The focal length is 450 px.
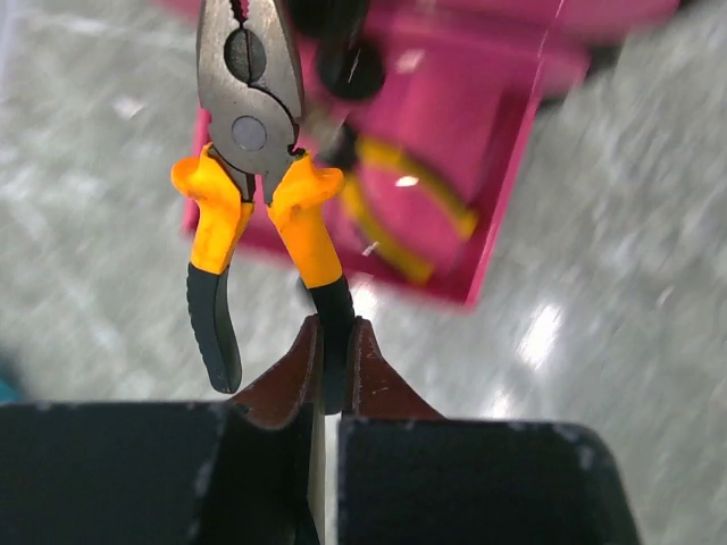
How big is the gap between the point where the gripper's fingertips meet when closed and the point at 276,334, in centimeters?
16.0

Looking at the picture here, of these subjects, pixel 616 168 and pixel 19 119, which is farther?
pixel 19 119

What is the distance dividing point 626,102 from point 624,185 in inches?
1.84

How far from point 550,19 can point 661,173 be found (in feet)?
0.564

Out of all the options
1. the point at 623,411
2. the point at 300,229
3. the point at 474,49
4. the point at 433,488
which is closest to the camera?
the point at 433,488

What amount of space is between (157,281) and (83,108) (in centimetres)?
12.4

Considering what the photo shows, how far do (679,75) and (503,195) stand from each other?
128 millimetres

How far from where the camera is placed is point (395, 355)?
0.292 m

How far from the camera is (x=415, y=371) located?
11.49 inches

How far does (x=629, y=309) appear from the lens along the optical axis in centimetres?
26.9

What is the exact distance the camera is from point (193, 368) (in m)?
0.311

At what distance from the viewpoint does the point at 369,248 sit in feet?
0.886

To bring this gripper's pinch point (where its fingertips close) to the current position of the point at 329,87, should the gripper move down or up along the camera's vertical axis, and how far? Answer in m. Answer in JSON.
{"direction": "up", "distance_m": 0.091}

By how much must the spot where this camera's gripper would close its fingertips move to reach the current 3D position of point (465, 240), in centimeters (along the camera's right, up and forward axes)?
(6.6, 3.8, 11.0)

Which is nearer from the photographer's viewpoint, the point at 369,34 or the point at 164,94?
the point at 369,34

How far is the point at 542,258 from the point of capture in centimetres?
27.1

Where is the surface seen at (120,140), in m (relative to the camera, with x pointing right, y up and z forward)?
(-0.160, 0.090, 0.292)

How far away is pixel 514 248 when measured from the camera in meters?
0.272

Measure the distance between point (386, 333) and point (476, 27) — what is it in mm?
188

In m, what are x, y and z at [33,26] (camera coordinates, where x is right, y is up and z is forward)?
(-0.214, 0.162, 0.287)

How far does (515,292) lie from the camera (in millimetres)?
276

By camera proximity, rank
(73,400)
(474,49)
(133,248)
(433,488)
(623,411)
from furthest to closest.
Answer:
(73,400) > (133,248) > (623,411) > (474,49) > (433,488)

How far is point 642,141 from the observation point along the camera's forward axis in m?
0.254

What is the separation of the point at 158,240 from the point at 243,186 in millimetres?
212

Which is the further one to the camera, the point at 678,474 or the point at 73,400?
the point at 73,400

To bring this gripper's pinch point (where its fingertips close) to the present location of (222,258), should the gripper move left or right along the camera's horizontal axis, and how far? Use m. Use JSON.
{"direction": "left", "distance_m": 0.034}

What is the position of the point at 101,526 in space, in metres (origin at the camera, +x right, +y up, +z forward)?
(-0.017, -0.016, 0.029)
